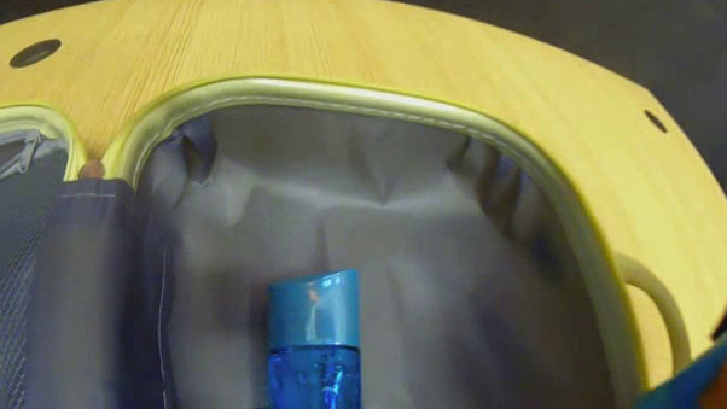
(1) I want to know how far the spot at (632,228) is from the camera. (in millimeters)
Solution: The spot at (632,228) has a depth from the camera of 322 millimeters.
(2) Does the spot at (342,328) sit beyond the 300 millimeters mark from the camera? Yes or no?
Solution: No.
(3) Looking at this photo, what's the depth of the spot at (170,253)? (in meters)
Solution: The range from the camera to the spot at (170,253) is 0.168 meters.
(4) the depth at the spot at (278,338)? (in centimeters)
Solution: The distance from the camera to the spot at (278,338) is 13.8 centimeters.
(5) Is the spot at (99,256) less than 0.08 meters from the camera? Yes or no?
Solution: No.
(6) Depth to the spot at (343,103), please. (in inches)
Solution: The spot at (343,103) appears at a camera distance of 7.7 inches.
